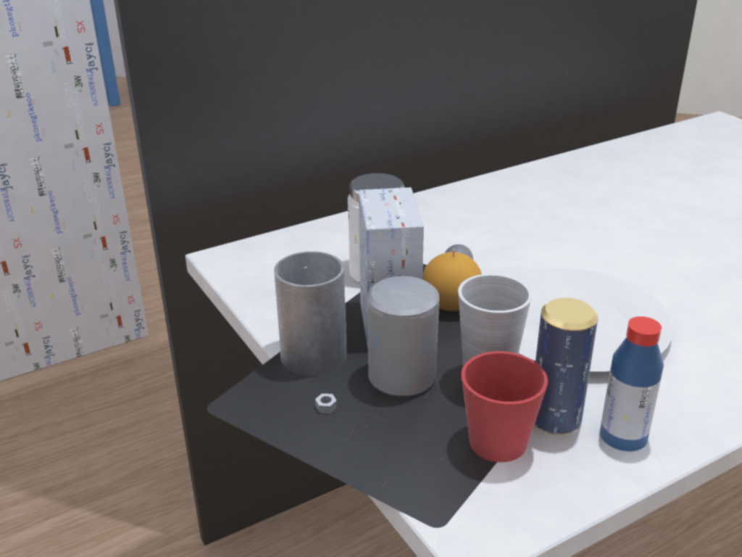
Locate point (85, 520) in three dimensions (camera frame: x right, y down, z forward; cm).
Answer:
(-56.0, 47.4, 164.3)

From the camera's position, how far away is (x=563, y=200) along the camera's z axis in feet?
4.256

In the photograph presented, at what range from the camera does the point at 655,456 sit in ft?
2.658

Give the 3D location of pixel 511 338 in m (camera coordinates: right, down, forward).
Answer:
(0.143, 0.061, 0.851)

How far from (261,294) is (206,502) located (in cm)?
63.4

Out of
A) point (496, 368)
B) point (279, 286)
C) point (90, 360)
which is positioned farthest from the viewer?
point (90, 360)

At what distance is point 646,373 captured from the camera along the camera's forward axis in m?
0.769

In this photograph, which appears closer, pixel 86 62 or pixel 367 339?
pixel 367 339

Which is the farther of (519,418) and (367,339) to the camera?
(367,339)

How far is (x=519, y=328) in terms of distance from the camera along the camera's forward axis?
849mm

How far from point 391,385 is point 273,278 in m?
0.292

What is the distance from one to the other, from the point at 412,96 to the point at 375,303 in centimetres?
62.2

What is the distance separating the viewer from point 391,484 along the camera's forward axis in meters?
0.781

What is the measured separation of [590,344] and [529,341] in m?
0.179

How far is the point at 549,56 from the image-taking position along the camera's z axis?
148.9 centimetres

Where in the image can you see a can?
(565, 362)

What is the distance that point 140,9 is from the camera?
108.9 cm

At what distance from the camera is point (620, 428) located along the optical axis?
0.805 m
